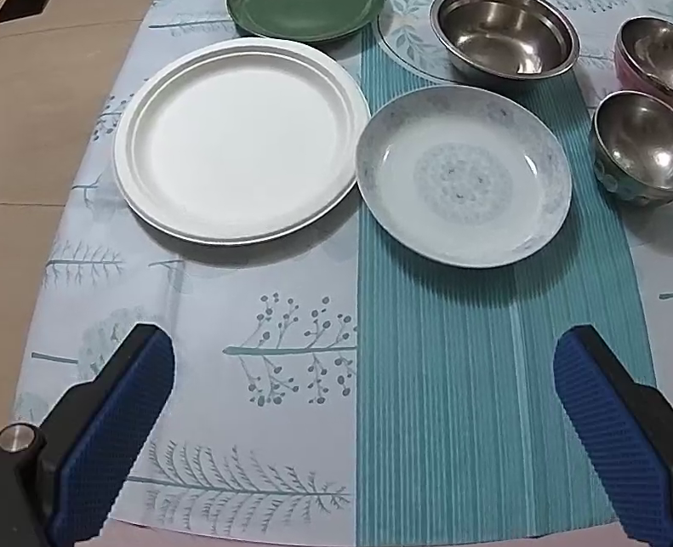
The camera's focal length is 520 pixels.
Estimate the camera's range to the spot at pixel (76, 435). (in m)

0.080

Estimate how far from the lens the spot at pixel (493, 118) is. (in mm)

437

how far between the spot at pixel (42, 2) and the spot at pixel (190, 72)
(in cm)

189.3

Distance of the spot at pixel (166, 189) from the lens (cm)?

42.6

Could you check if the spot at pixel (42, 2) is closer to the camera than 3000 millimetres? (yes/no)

Yes.

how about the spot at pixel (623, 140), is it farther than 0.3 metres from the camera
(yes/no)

Yes.

